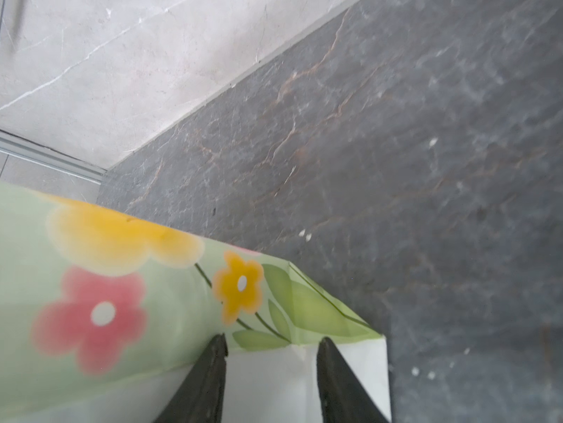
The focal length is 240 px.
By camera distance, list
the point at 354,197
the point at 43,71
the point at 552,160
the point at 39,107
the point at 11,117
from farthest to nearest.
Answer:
the point at 11,117 > the point at 39,107 > the point at 43,71 > the point at 354,197 > the point at 552,160

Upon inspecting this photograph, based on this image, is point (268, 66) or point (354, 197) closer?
point (354, 197)

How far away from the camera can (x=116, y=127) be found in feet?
1.535

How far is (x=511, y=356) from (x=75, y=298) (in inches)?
6.86

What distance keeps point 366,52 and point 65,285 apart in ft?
0.784

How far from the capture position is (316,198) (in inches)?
7.78

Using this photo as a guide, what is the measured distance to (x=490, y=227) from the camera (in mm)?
129

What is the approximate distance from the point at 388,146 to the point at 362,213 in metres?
0.048

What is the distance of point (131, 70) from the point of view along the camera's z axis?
1.122 feet

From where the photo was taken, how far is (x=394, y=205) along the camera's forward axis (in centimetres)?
16.0

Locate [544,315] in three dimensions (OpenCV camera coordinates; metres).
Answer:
(0.118, 0.043, 0.111)

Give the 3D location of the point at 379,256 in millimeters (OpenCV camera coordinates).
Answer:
(64, 28, 158)

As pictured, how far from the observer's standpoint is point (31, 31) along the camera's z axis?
29.3 cm

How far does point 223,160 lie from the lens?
11.45 inches

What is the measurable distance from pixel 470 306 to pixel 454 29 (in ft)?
0.545

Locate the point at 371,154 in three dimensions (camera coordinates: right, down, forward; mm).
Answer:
(66, -39, 178)

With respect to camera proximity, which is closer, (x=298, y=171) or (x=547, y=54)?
(x=547, y=54)

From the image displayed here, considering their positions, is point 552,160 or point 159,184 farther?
point 159,184

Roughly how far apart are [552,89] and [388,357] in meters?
0.160

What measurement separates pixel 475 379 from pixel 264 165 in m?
0.208

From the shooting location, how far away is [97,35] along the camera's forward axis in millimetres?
295

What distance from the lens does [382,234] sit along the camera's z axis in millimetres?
160

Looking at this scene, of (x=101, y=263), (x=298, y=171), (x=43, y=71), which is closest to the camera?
(x=101, y=263)
